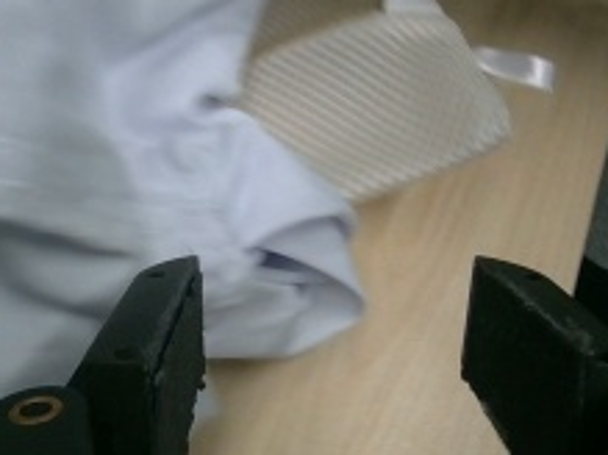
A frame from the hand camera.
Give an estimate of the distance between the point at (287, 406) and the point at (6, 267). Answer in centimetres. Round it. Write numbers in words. Ten centimetres.
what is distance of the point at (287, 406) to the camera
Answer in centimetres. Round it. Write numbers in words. Nineteen centimetres.
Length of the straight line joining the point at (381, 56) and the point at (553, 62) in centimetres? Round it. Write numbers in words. Fifteen centimetres.
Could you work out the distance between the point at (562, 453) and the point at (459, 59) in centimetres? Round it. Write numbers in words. Fifteen centimetres.
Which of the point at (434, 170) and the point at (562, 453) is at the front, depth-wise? The point at (562, 453).
